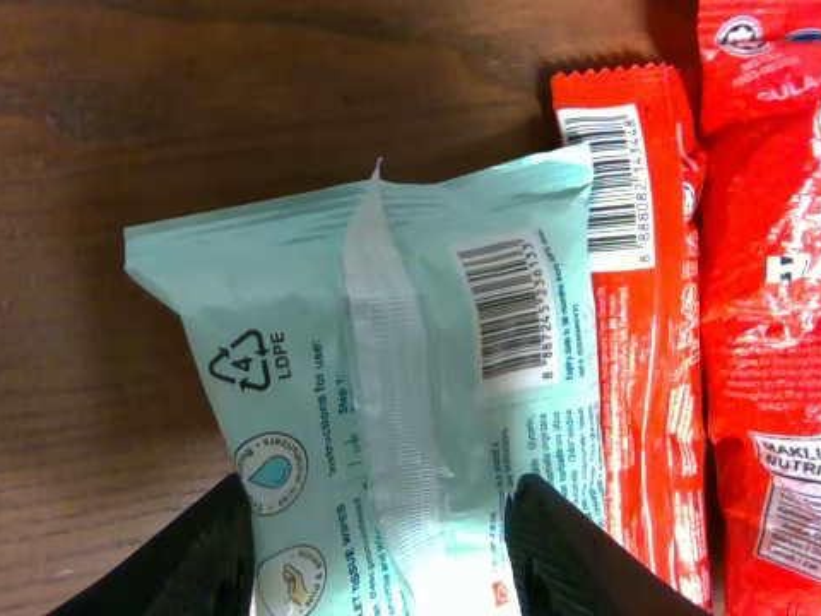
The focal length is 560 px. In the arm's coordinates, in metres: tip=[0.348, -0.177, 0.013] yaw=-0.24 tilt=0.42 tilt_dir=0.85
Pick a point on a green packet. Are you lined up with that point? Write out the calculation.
Green packet: pixel (380, 300)
Spot straight below the gripper: (373, 504)
Gap right in the image ≈ 0.001 m
Gap up in the image ≈ 0.035 m
Image right, in the arm's axes = (cos(yaw), sin(yaw)) = (cos(-0.24), sin(-0.24)) = (0.971, -0.238)
Image up, in the arm's axes = (-sin(yaw), cos(yaw)) = (0.238, 0.971)
Move = gap right * image right + gap up * image up = 0.001 * (0.971, -0.238) + 0.035 * (0.238, 0.971) = (0.009, 0.034) m
Goal = tip + move = (0.348, -0.177) + (0.009, 0.034) = (0.357, -0.143) m
Length of the move = sqrt(0.009^2 + 0.034^2) = 0.035 m
Lined up (within 0.02 m)? 0.035 >= 0.02, so no
